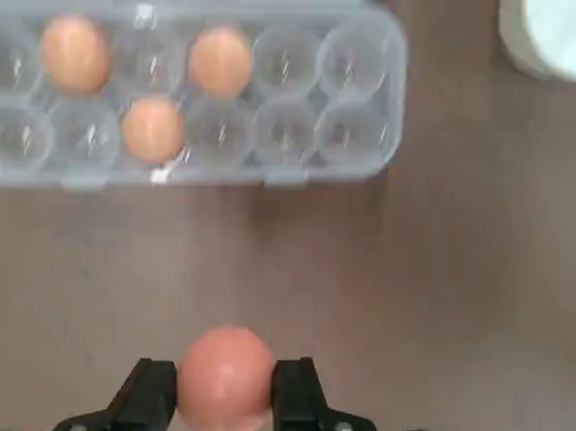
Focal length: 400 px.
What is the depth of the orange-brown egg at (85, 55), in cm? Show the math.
True size ≈ 4.0 cm
Edge pixels: (42, 55), (110, 55)
Size in the image = 110 - 42 = 68 px
Depth = focal length · true size / size in the image = 400 · 4.0 / 68 = 23.5 cm
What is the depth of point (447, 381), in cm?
37.1
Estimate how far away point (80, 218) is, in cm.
31.1
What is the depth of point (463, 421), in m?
0.38
